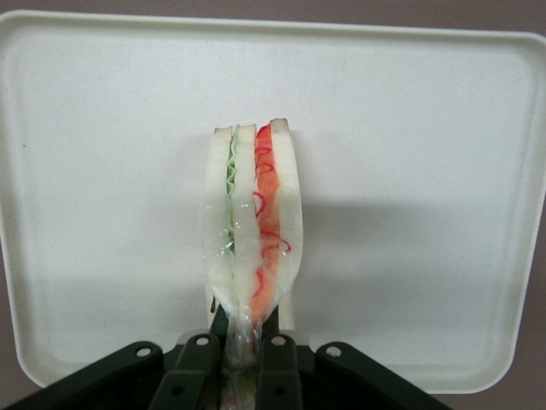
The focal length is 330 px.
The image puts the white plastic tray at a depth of 0.233 m.
